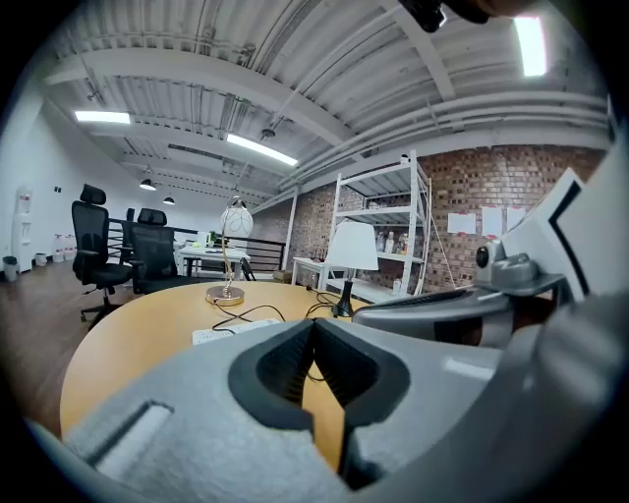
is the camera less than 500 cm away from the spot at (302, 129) Yes.
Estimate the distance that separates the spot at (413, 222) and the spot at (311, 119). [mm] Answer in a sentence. In the real scene, the spot at (413, 222) and the spot at (311, 119) are separated by 1815 mm, point to point.
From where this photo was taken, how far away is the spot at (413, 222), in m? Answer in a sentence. The distance between the lens and the spot at (413, 222) is 1.088 m.
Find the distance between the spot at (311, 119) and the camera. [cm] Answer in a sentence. The camera is separated from the spot at (311, 119) by 161.9 cm.
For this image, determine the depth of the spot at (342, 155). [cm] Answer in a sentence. From the lens, the spot at (342, 155) is about 225.3 cm away.
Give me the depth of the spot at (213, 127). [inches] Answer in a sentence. In this image, the depth of the spot at (213, 127) is roughly 81.2 in.
